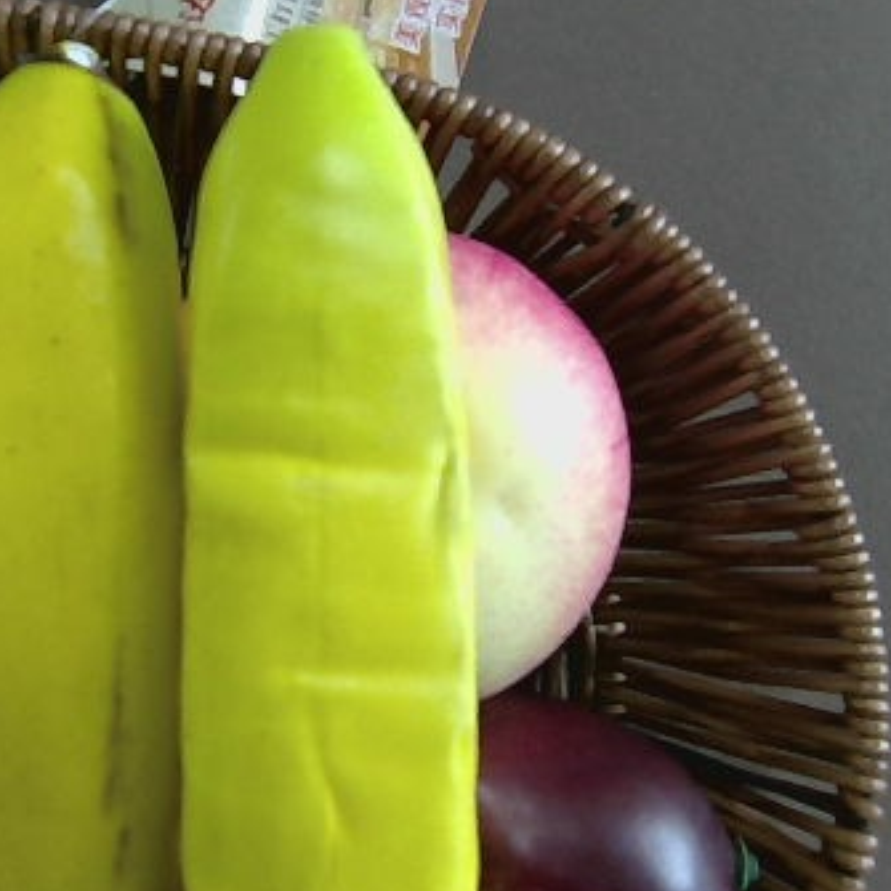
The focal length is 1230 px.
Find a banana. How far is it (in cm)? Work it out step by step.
Pixel: (328, 554)
Edge pixels: (187, 538), (469, 538)
Size in pixels = 469 - 187 = 282 px
Actual size: about 3.0 cm
Depth = focal length * actual size / size in pixels = 1230 * 3.0 / 282 = 13.1 cm
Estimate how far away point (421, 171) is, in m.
0.147
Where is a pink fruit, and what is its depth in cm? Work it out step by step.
Pixel: (546, 416)
Edge pixels: (534, 275), (559, 641)
Size in pixels = sqrt((559 - 534)^2 + (641 - 275)^2) = 367 px
Actual size: about 5.6 cm
Depth = focal length * actual size / size in pixels = 1230 * 5.6 / 367 = 18.8 cm
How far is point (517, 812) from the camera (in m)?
0.188
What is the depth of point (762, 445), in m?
0.210
